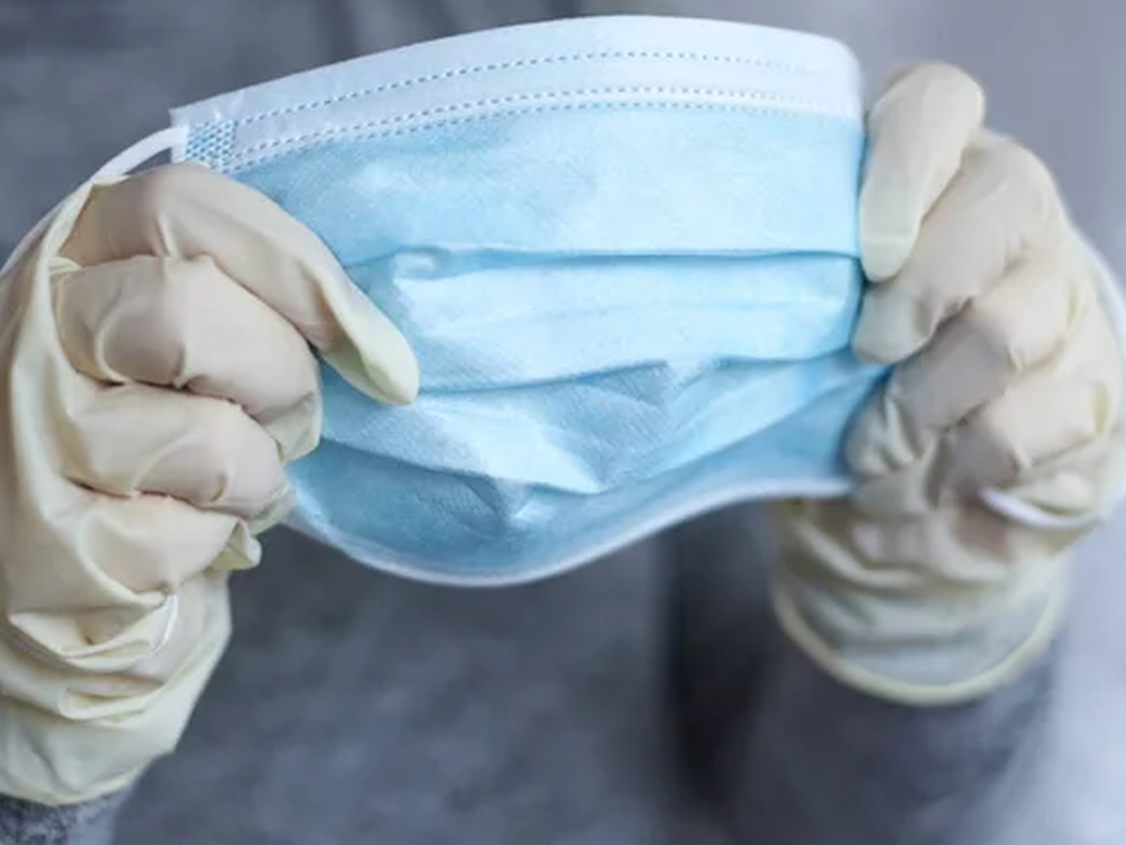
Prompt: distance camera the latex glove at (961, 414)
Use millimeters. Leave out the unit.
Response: 584

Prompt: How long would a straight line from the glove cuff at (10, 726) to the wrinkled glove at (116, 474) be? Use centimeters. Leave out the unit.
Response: 8.0

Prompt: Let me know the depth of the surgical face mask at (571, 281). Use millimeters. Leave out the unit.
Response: 537

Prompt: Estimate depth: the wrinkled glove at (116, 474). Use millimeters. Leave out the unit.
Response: 505

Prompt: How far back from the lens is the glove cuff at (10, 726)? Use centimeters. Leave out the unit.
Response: 54.9

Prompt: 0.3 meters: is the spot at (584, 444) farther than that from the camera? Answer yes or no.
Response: Yes.

